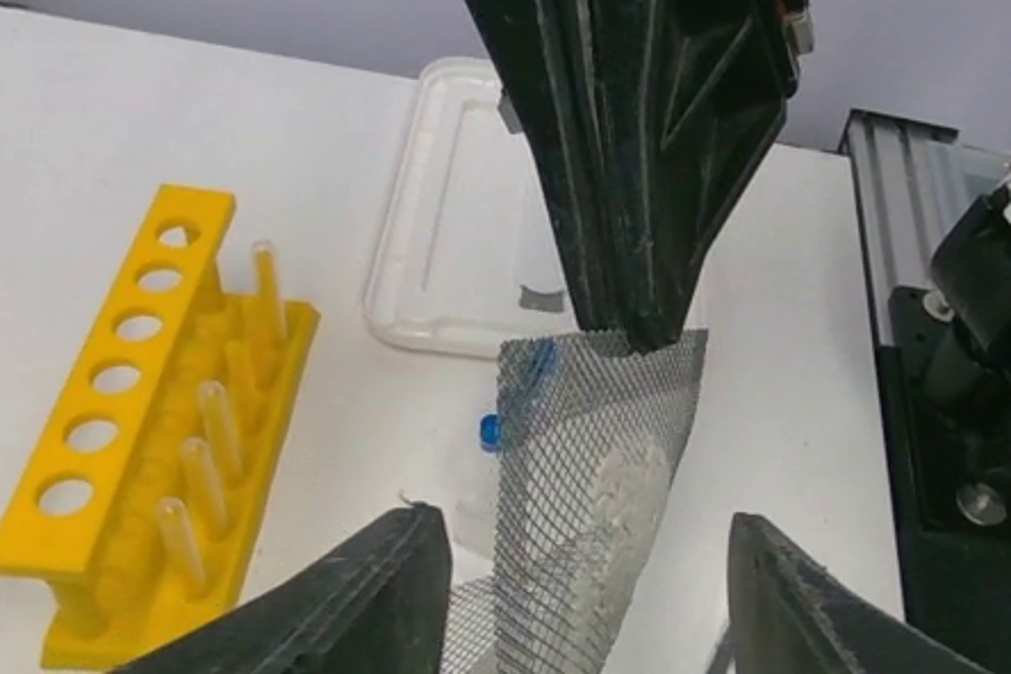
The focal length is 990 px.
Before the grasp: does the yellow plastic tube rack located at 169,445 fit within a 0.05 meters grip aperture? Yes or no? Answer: No
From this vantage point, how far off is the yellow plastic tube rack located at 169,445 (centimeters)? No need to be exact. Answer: 45 centimeters
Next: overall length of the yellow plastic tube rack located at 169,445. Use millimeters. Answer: 223 millimeters
